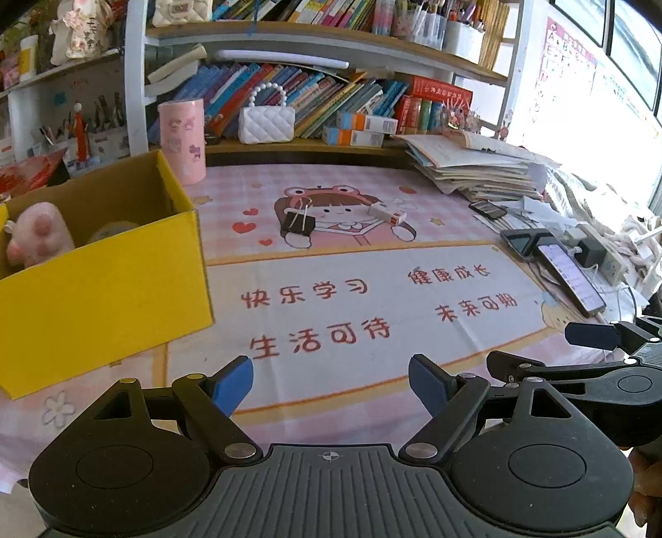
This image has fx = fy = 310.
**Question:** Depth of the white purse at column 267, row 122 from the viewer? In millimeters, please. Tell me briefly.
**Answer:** Around 595 mm.

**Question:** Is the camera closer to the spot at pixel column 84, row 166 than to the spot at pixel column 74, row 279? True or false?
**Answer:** false

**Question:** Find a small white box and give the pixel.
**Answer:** column 387, row 214

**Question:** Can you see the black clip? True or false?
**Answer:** true

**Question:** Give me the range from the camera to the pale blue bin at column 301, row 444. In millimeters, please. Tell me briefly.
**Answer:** No pale blue bin in view, so I can't say.

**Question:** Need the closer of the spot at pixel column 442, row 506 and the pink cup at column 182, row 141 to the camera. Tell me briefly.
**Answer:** The spot at pixel column 442, row 506 is nearer.

